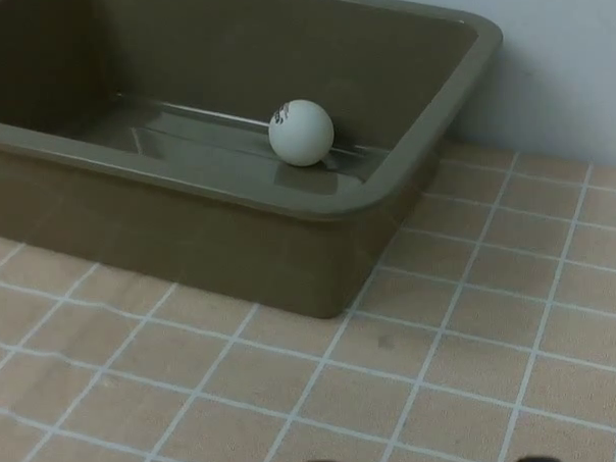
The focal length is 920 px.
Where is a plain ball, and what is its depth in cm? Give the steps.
Pixel: (298, 124)
Endpoints: (278, 110), (325, 157)
Apparent size = sqrt((325 - 278)**2 + (157 - 110)**2) = 66 px
Actual size ~ 4.0 cm
Distance from the camera = focal length * actual size / apparent size = 920 * 4.0 / 66 = 55.8 cm
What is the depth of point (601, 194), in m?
0.572
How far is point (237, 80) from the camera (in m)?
0.613
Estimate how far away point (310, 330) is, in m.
0.465
